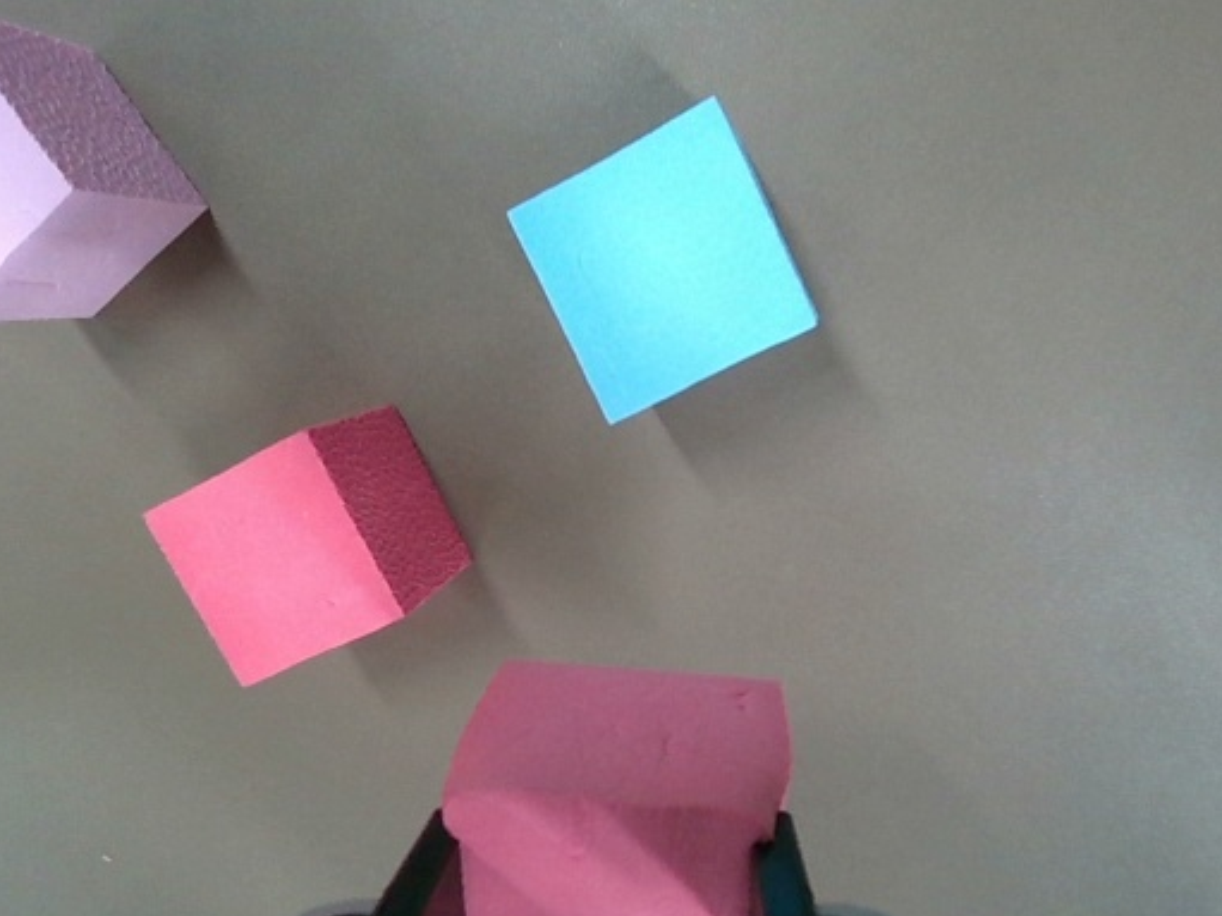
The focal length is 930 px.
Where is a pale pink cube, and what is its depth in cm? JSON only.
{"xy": [29, 163], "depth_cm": 24.9}
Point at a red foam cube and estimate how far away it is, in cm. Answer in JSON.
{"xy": [615, 773], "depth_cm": 14.7}
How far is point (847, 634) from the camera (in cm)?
31.1
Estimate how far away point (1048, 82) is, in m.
0.26
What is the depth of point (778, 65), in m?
0.27
